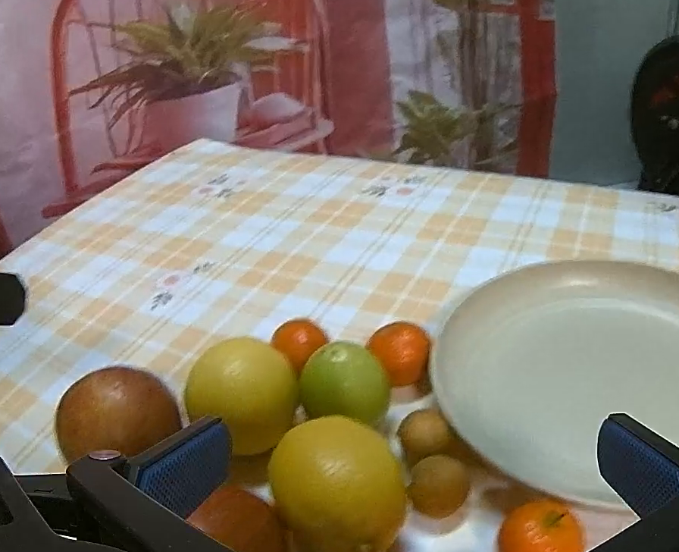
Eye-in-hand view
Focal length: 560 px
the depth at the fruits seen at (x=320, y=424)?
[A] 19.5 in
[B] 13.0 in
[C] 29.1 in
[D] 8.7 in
[D] 8.7 in
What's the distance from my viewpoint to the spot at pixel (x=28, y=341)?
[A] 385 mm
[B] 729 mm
[A] 385 mm
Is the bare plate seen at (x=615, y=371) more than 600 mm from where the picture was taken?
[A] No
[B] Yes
[A] No
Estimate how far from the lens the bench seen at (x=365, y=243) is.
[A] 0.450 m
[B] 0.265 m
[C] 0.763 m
[A] 0.450 m
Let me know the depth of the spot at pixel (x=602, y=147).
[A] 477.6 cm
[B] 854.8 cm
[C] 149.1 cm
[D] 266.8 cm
[C] 149.1 cm
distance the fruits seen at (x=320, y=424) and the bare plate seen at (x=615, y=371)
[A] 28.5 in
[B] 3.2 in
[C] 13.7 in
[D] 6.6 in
[D] 6.6 in
